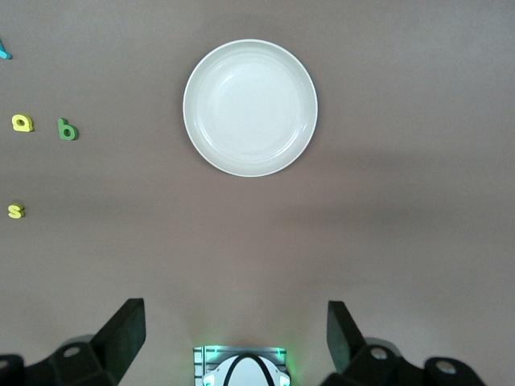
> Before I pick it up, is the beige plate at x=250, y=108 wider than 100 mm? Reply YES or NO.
YES.
